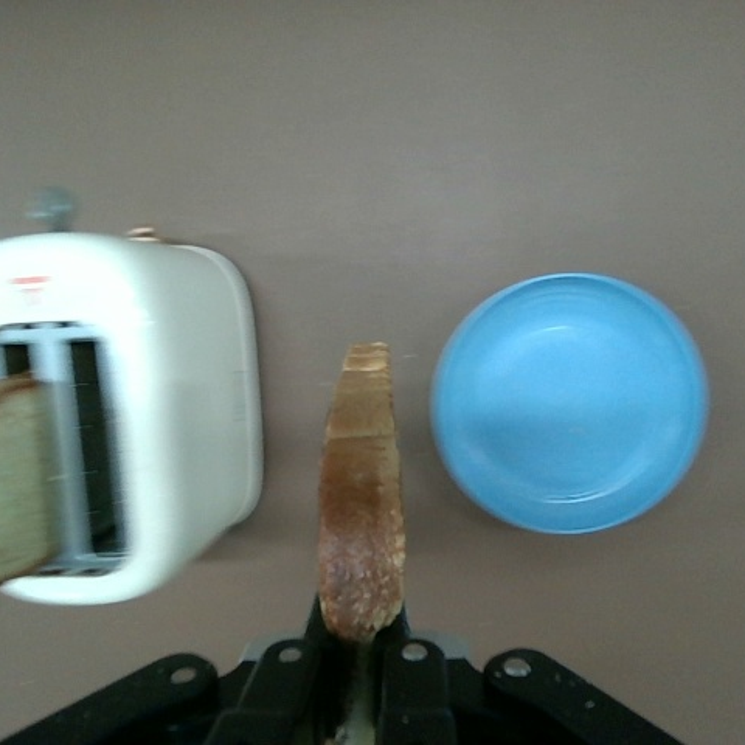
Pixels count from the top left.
**Quick check: width of the blue plate (cm)?**
about 20.2 centimeters

**Checking: how far is the bread slice @ (362, 497) from the toaster @ (162, 419) (cm)?**
about 24.6 centimeters

